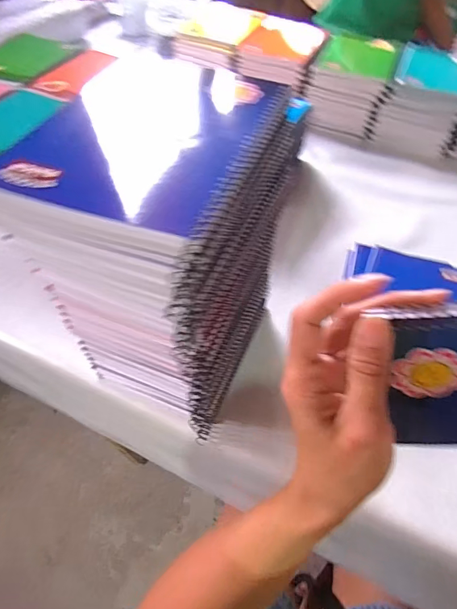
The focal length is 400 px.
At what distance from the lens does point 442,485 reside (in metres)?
0.44

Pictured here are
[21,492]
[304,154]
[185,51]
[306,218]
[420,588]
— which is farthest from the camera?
[21,492]

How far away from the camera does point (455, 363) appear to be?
0.20m

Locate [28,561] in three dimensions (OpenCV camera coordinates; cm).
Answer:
(-52.3, 67.4, 106.5)

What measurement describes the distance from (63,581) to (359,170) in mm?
1224

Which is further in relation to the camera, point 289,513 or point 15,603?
point 15,603

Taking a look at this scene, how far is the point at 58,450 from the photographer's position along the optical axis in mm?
1200

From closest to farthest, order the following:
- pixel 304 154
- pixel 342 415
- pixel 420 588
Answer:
pixel 342 415
pixel 420 588
pixel 304 154

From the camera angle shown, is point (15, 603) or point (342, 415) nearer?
point (342, 415)

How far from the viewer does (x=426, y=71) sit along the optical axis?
779 mm

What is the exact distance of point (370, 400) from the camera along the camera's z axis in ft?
0.64

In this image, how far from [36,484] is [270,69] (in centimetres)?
124.3

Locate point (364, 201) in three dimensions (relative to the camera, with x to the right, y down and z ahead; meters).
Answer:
(0.255, -0.193, 0.744)

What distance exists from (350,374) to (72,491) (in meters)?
1.18

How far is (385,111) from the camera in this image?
2.620 ft

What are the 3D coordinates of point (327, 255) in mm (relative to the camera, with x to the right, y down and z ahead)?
(158, -78, 632)

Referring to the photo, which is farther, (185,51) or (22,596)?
(22,596)

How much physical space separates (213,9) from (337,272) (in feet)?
3.15

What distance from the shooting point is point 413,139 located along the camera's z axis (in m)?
0.81

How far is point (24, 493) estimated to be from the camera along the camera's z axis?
115.4cm

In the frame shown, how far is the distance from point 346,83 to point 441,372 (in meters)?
0.79

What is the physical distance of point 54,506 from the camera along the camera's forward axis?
44.66 inches

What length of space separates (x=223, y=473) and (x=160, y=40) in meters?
1.02
